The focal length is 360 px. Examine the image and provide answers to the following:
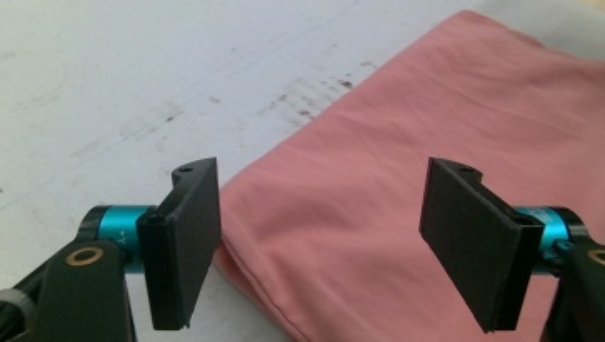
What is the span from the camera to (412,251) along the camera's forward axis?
0.18 m

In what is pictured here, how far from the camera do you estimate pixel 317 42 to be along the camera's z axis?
0.29 m

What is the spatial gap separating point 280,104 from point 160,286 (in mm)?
184

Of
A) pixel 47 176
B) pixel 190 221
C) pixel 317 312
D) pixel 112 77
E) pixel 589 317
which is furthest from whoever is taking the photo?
pixel 112 77

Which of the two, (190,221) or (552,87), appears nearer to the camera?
(190,221)

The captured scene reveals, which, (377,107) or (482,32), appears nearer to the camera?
(377,107)

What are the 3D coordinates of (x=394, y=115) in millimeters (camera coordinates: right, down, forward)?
(62, -38, 251)

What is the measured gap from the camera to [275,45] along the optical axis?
11.09 inches

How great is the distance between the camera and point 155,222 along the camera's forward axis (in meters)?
0.07

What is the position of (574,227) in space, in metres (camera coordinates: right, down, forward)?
(0.059, 0.012, 0.080)

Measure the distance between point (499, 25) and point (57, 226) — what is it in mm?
362

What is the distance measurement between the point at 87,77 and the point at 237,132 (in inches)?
4.32

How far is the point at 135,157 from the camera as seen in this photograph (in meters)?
0.20

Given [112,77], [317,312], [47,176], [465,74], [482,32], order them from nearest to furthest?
[317,312], [47,176], [112,77], [465,74], [482,32]

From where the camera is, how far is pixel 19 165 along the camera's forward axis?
0.19 meters

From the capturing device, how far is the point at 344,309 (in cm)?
15.7

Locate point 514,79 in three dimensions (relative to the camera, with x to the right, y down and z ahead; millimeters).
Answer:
(169, -73, 296)

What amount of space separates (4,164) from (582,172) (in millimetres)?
352

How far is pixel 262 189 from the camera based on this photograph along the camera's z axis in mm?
183

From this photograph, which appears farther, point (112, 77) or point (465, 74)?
point (465, 74)

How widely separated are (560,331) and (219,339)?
0.13 meters

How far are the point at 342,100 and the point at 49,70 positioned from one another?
197mm

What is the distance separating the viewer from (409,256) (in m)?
0.18
